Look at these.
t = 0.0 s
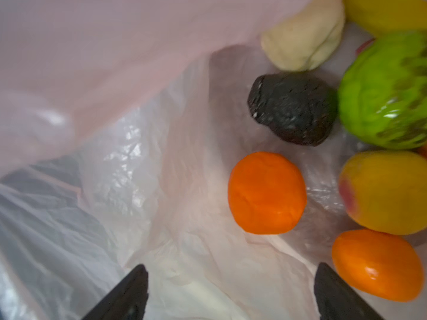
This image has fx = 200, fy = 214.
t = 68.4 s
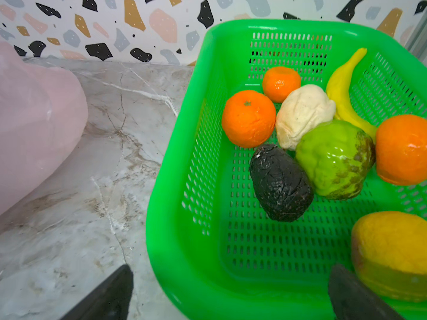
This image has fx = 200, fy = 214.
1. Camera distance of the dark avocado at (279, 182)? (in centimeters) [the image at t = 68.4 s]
Roughly 18.1cm.
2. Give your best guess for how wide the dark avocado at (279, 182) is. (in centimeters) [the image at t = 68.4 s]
About 5.1cm across.
